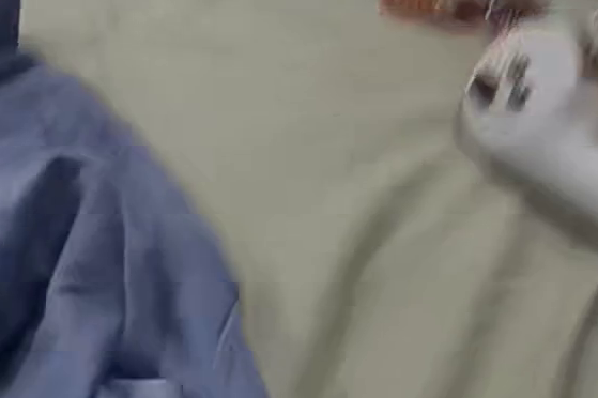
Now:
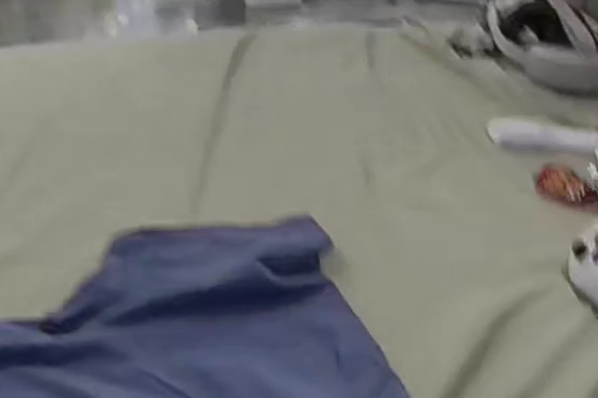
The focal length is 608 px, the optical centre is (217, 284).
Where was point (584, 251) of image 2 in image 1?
[493, 92]
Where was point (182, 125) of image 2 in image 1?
out of view
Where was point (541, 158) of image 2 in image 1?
out of view
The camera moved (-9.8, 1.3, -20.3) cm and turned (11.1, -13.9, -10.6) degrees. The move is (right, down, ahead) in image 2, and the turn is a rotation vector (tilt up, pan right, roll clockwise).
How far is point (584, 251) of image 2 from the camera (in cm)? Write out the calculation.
Match in image 1: (493, 92)
Lens distortion: too large to triangulate
Estimated depth ≈ 42.1 cm
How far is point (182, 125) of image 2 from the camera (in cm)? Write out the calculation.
Match in image 1: out of view, so can't triangulate
Estimated depth ≈ 69.0 cm
